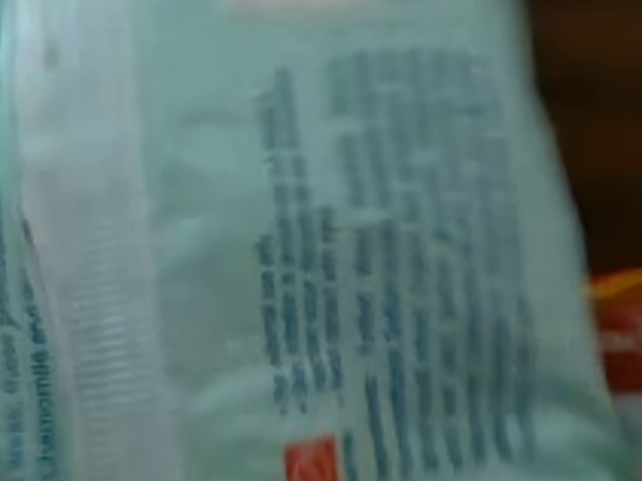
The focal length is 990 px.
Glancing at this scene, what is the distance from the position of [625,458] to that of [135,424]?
0.045 m

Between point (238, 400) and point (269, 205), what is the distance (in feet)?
0.056

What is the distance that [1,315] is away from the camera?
0.088m

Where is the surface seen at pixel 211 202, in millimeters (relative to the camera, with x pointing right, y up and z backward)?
(-10, 3, -86)

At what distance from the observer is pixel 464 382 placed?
89 millimetres

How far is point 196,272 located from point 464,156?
0.090 feet

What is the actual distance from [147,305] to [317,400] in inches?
0.65

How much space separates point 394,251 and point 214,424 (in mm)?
22

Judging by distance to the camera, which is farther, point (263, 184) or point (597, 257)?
point (597, 257)

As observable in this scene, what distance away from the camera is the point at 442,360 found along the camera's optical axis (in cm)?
8.9

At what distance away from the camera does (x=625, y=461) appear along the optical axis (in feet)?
0.307

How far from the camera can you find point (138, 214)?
8.5cm

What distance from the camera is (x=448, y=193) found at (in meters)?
0.091

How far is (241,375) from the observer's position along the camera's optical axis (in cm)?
8.4

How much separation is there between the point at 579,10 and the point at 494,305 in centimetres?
4.3

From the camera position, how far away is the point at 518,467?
8.9 centimetres

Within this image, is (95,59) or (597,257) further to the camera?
(597,257)

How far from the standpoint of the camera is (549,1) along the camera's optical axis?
117mm

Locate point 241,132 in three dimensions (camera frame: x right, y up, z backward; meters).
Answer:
(-0.007, 0.010, -0.088)

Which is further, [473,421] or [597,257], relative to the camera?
[597,257]

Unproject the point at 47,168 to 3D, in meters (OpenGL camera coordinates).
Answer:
(-0.025, 0.007, -0.088)
